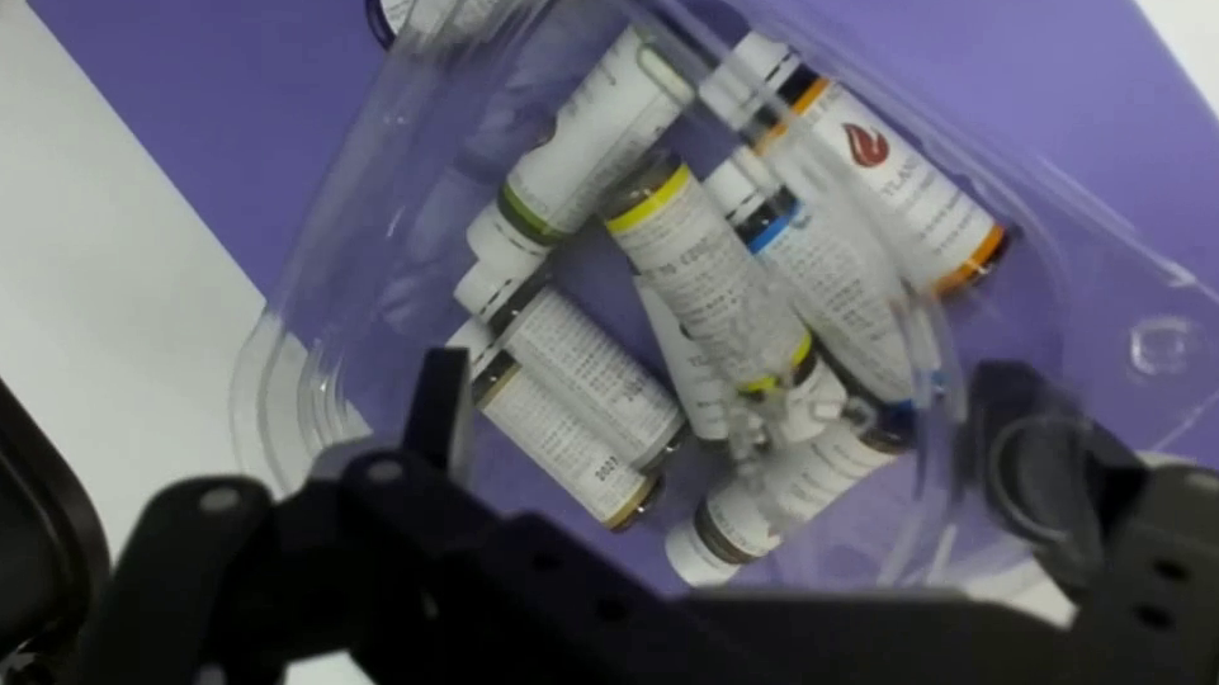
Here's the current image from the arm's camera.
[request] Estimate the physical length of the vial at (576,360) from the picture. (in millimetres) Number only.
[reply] 77
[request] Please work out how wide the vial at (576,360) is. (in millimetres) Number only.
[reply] 24
